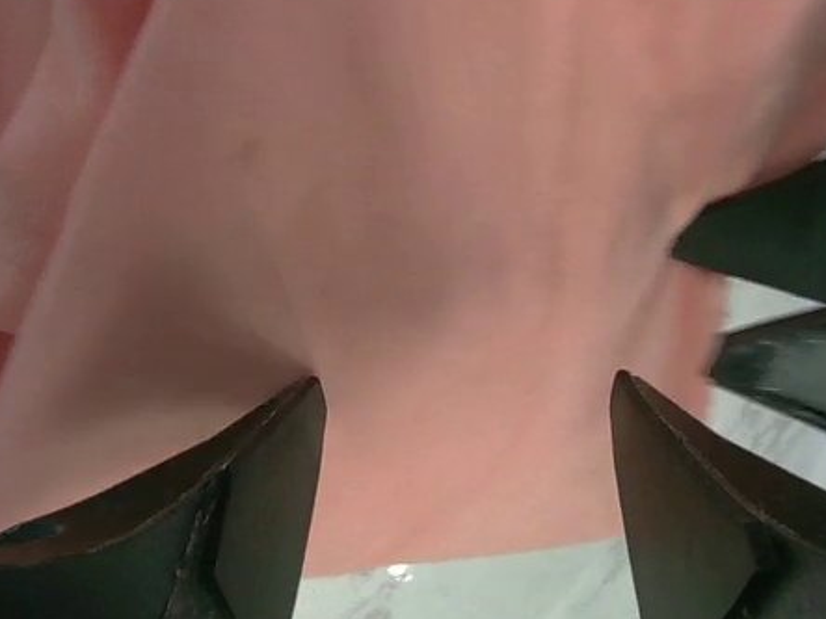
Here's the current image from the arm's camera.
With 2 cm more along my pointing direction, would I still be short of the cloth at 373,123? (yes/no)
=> yes
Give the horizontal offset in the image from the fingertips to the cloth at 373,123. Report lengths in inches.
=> 0.7 in left
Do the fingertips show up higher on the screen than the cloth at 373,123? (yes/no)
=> no
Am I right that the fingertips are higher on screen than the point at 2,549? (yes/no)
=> yes
